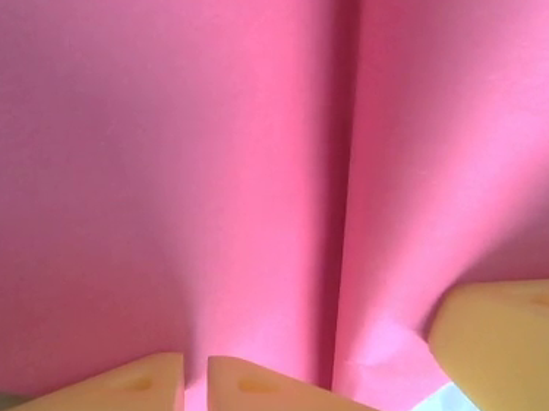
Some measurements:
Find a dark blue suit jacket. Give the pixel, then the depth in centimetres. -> Not found.
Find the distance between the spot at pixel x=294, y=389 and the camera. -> 7.9 cm.
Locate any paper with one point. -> x=101, y=79
